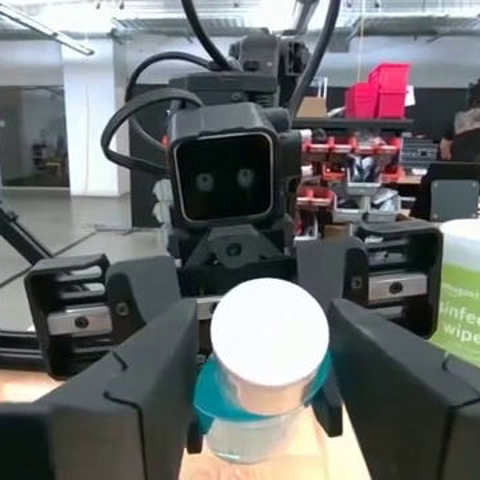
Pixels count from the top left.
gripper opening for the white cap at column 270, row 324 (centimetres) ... 2.3
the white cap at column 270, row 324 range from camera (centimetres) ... 8.6
